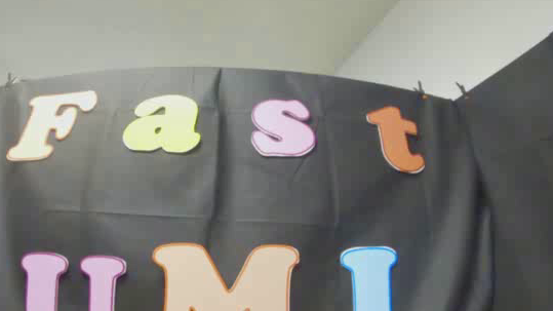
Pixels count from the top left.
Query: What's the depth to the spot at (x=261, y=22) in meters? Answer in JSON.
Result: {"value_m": 2.39}
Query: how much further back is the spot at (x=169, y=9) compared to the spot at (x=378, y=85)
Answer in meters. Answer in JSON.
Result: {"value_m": 0.81}
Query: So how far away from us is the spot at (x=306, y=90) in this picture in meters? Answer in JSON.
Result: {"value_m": 1.21}
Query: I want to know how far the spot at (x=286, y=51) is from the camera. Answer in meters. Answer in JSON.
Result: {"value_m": 2.68}
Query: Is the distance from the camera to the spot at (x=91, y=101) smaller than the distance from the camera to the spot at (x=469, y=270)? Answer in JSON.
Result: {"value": false}
